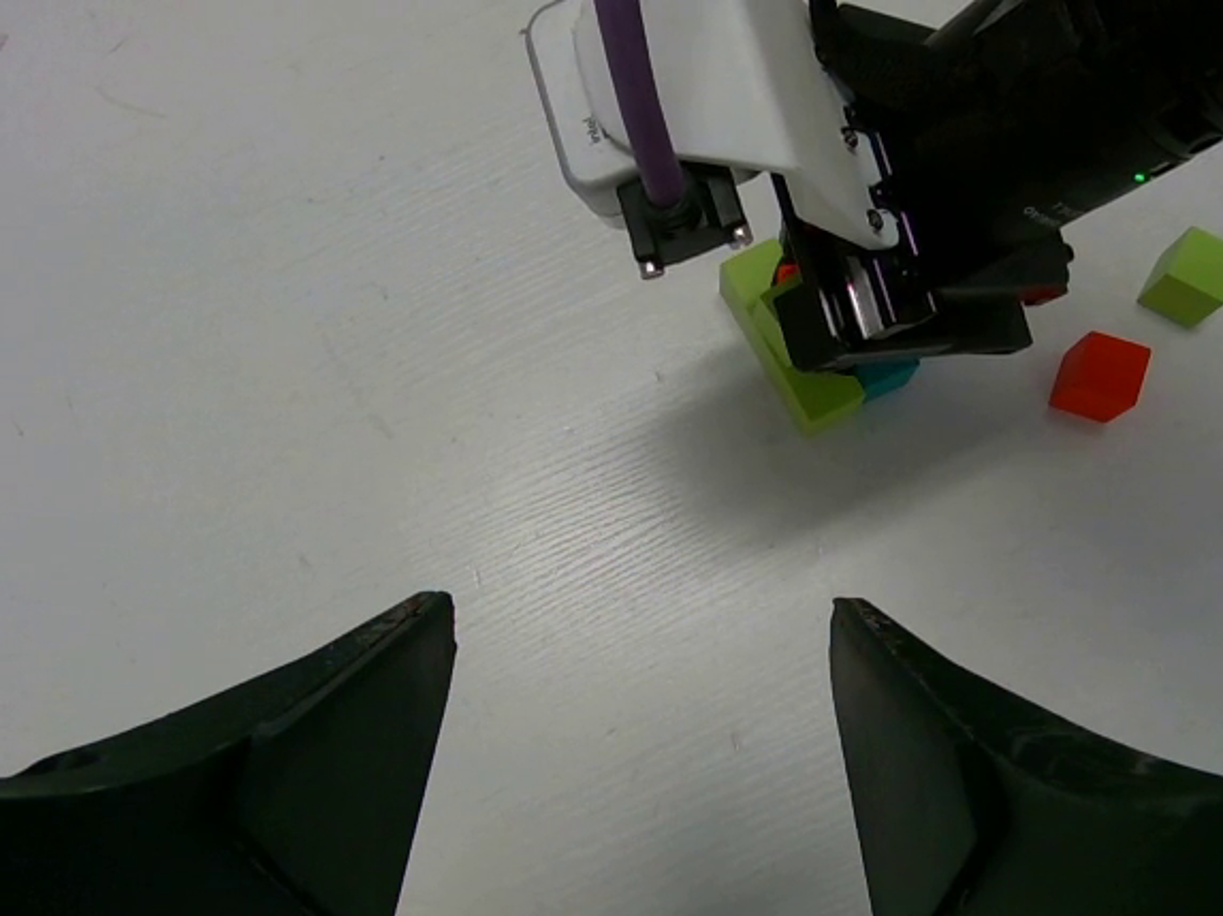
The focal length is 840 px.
Would the red cube @ (1102, 372) be narrow enough to fit between fingers spread 5.8 centimetres apart?

yep

Camera stays still; the red cube @ (1102, 372) moves. Right or left to be horizontally centred?

left

